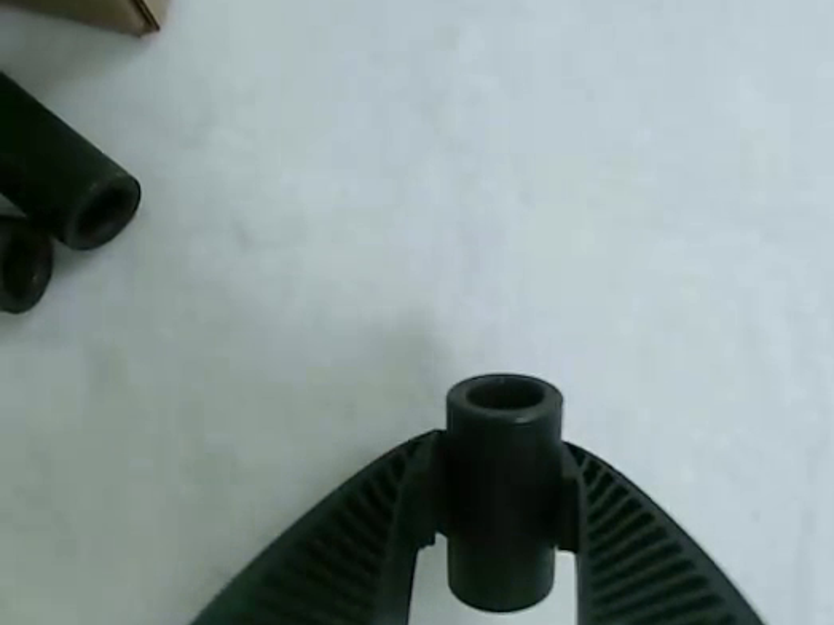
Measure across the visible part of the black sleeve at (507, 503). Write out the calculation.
Real span ≈ 4.0 cm
Opposite edges: (505, 611), (510, 375)
Span in pixels = √((510 − 505)² + (611 − 375)²) = 236 px
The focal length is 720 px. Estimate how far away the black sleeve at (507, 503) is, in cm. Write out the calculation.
Depth = focal length × real span / span in pixels = 720 × 4.0 / 236 = 12.2 cm
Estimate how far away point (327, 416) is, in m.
0.146
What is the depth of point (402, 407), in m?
0.148
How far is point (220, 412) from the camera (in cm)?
14.4
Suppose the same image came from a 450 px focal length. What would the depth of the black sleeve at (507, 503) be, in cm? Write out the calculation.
Depth = focal length × real span / span in pixels = 450 × 4.0 / 236 = 7.6 cm
